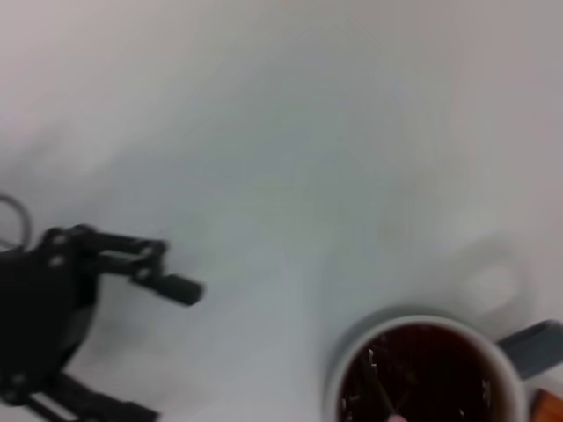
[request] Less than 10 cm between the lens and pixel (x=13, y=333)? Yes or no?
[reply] No
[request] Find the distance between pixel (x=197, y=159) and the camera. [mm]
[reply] Around 348 mm
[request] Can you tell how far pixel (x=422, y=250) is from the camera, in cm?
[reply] Around 31.6 cm
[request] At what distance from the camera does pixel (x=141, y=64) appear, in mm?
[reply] Around 370 mm
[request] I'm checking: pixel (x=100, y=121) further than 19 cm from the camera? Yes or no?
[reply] Yes
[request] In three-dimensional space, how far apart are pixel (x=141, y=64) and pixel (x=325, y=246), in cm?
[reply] Around 18.1 cm
